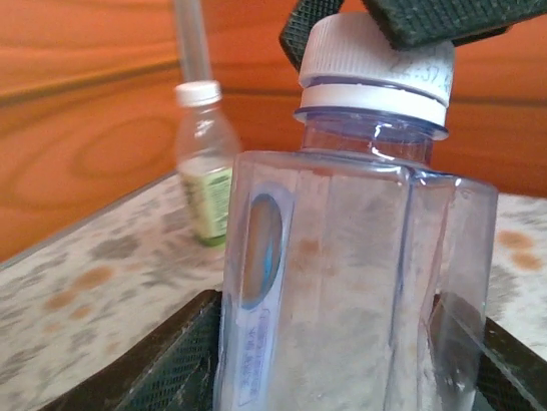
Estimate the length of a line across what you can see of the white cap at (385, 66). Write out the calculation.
True span ≈ 2.9 cm
Edges: (304, 56), (452, 75)
Apparent span = √((452 − 304)² + (75 − 56)²) = 149 px
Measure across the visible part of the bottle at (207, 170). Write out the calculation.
True span ≈ 17.2 cm
Edges: (207, 81), (207, 245)
Apparent span = 245 − 81 = 164 px
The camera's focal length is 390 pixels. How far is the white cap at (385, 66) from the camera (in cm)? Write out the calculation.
Depth = focal length × true span ÷ apparent span = 390 × 2.9 ÷ 149 = 7.6 cm
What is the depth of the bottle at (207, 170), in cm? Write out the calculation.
Depth = focal length × true span ÷ apparent span = 390 × 17.2 ÷ 164 = 40.9 cm
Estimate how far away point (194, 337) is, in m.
0.074
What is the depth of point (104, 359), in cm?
33.1
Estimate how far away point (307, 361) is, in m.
0.070
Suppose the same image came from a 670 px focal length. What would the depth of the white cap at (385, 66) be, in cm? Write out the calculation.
Depth = focal length × true span ÷ apparent span = 670 × 2.9 ÷ 149 = 13.0 cm
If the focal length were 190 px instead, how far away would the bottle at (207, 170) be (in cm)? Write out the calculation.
Depth = focal length × true span ÷ apparent span = 190 × 17.2 ÷ 164 = 19.9 cm
